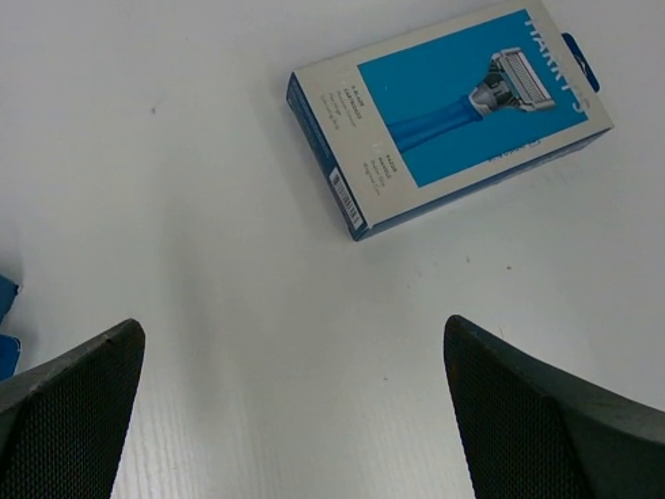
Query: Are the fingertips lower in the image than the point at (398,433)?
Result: no
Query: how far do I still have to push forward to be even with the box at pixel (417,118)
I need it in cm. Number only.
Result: 20.3
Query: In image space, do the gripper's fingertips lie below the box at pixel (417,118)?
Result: yes
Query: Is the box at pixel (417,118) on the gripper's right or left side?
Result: right
